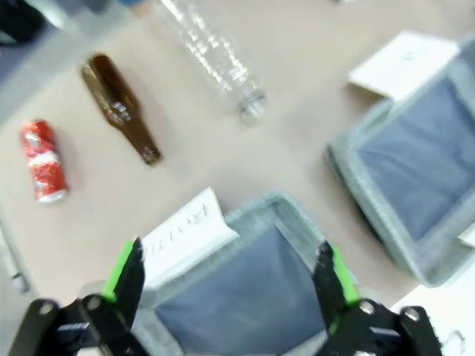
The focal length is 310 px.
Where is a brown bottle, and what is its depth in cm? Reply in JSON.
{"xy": [115, 98], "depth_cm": 41.3}
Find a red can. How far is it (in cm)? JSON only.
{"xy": [36, 132], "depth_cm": 43.6}
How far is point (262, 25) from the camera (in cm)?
43.1
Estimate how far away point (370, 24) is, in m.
0.40
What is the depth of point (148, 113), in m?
0.45
